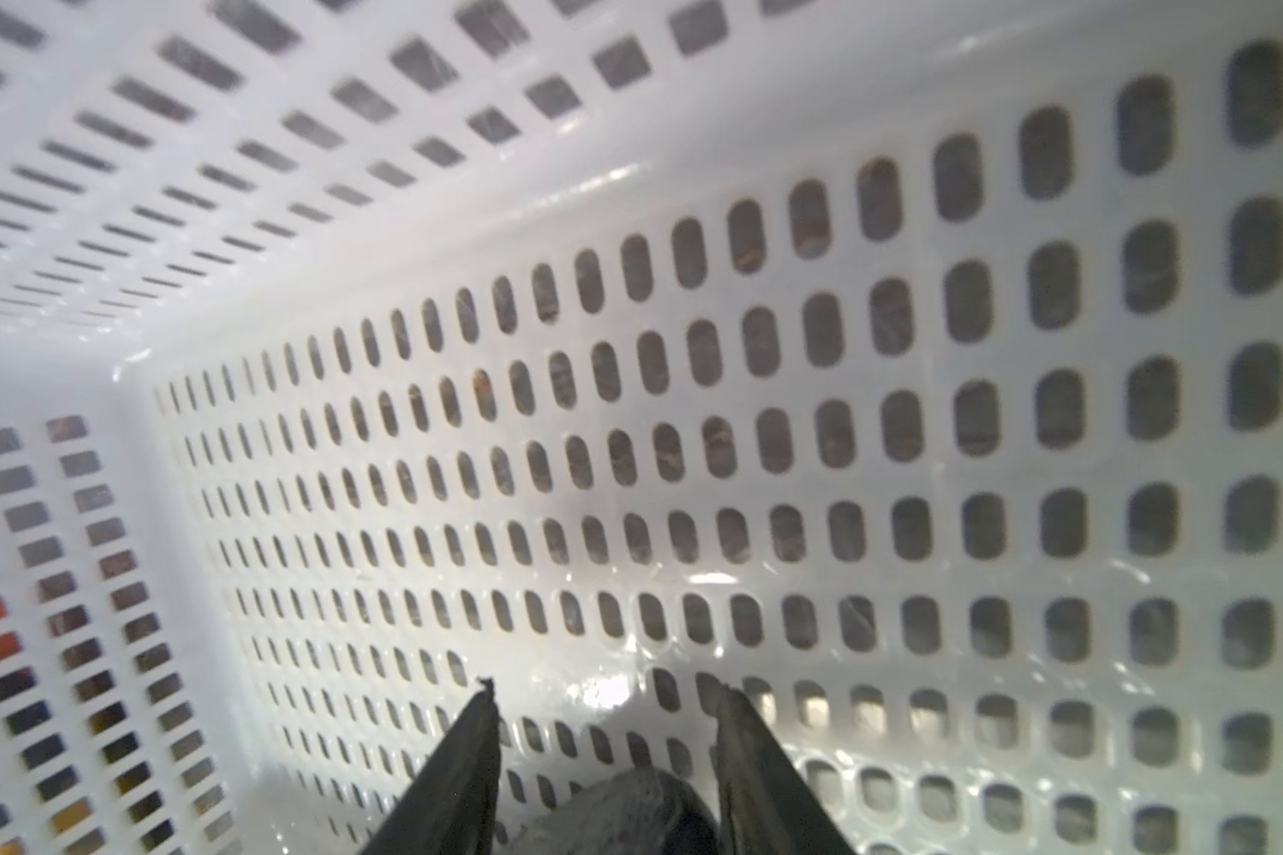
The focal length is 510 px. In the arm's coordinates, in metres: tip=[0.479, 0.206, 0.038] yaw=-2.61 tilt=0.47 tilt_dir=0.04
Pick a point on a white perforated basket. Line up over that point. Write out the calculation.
White perforated basket: pixel (611, 353)
Spot straight below the gripper: (635, 657)
Error right in the image ≈ -0.004 m
Error up in the image ≈ 0.063 m
Image right, in the arm's axes = (cos(yaw), sin(yaw)) = (cos(-2.61), sin(-2.61)) = (-0.862, -0.507)
Image up, in the arm's axes = (-sin(yaw), cos(yaw)) = (0.507, -0.862)
Move = error right × image right + error up × image up = -0.004 × (-0.862, -0.507) + 0.063 × (0.507, -0.862) = (0.035, -0.052) m
Target = tip + move = (0.479, 0.206) + (0.035, -0.052) = (0.514, 0.154) m
Distance to move = √(0.035² + (-0.052)²) = 0.063 m
Lined up before moving (within 0.02 m)? 0.063 ≥ 0.02, so no
